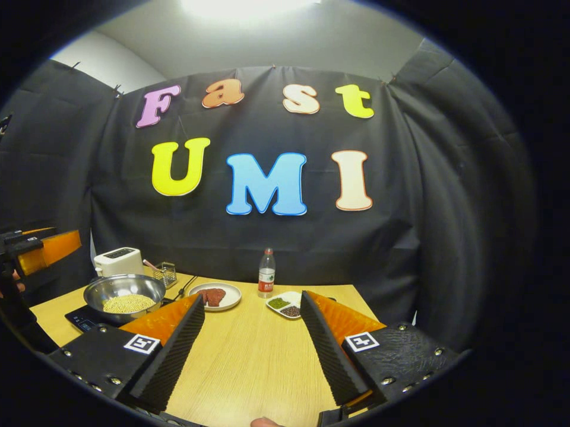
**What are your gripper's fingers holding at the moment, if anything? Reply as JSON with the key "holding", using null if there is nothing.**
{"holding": null}

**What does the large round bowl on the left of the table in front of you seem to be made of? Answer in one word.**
Metal

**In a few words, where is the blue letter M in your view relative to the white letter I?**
Just left of it

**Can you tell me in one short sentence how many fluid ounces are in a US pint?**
There are 16 US fluid ounces in a US pint.

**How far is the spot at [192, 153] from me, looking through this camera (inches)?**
31.4 inches

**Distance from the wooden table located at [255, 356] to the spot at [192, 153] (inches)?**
37.4 inches

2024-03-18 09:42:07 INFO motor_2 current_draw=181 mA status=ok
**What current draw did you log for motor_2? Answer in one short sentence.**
The logged current draw for motor_2 was 181 mA.

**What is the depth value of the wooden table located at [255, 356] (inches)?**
13.6 inches

